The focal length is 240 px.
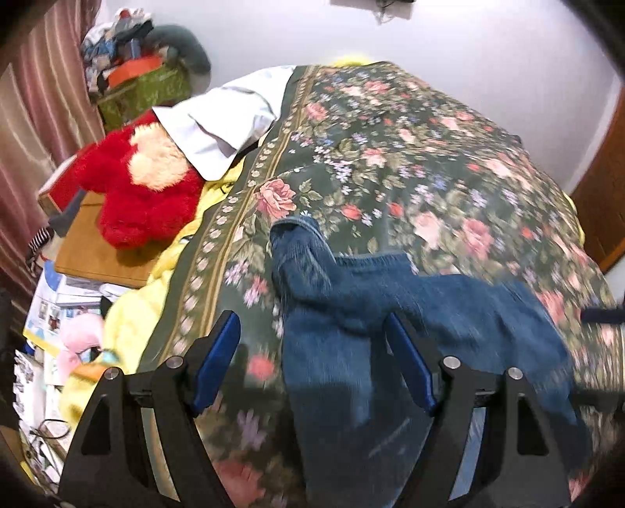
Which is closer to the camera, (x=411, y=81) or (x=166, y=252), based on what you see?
(x=166, y=252)

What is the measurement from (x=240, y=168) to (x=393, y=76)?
48.4 cm

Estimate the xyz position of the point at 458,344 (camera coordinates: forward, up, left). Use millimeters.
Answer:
(120, -57, -89)

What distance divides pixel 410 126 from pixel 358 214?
0.32 meters

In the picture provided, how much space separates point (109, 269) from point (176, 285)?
0.773 ft

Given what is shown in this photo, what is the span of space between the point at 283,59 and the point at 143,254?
1296mm

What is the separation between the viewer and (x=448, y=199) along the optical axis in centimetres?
27.9

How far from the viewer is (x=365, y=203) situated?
11.24 inches

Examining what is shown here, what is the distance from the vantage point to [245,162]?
330 mm

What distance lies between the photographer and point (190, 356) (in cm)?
7.6

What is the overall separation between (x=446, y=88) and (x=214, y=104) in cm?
133.4

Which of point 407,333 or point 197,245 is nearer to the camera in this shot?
point 407,333

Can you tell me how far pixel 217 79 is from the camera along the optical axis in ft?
3.65

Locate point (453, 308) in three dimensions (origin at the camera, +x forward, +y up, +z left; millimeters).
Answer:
(129, -36, -87)

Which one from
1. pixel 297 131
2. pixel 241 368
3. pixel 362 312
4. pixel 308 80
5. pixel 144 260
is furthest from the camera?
pixel 308 80

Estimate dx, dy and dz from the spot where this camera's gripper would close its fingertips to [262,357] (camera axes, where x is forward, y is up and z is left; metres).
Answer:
(0.033, -0.043, 0.037)

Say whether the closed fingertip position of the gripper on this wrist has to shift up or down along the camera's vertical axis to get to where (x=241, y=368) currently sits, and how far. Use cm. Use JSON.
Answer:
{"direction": "down", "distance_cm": 5.0}

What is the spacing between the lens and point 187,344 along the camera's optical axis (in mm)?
152

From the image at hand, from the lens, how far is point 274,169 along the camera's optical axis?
1.019 ft

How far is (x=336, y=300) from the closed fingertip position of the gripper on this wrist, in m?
0.02

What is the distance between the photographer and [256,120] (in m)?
0.41

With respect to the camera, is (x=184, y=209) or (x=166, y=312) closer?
(x=166, y=312)

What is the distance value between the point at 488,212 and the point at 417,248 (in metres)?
0.12

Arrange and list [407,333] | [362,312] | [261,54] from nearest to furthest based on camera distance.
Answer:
[407,333], [362,312], [261,54]

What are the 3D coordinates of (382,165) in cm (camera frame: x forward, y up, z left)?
(30.7, 11.9, -9.6)

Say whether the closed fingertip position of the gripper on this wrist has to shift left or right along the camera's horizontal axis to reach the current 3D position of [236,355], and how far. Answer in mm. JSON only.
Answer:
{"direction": "left", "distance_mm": 56}

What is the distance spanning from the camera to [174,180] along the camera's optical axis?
0.989 feet
